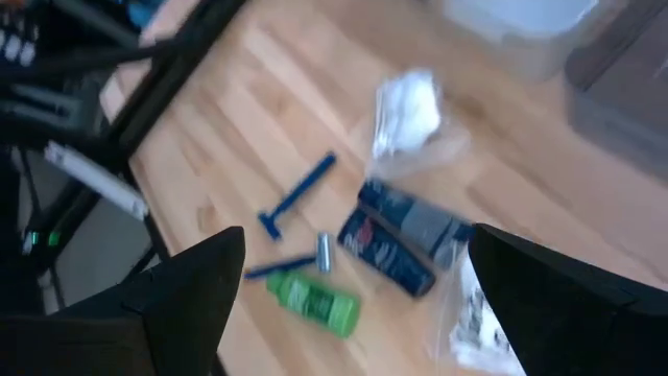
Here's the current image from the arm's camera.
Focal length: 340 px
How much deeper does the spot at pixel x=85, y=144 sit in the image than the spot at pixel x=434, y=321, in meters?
0.204
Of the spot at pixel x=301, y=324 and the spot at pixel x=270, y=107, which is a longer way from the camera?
spot at pixel x=270, y=107
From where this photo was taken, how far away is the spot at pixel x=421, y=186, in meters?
0.319
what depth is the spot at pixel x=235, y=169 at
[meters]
0.434
